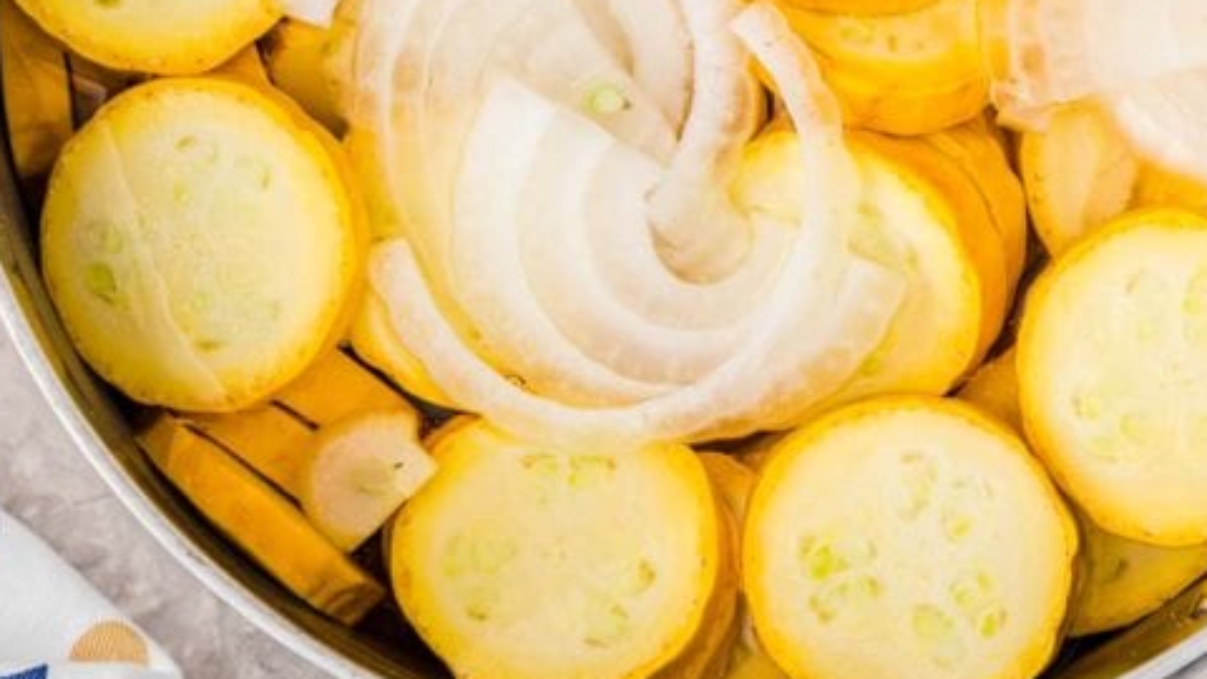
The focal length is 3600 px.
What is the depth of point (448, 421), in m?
0.507
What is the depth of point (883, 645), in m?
0.495
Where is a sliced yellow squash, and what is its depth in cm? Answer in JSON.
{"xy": [556, 567], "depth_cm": 49.8}
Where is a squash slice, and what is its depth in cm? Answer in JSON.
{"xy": [906, 559], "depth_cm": 49.3}
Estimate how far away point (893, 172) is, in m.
0.500
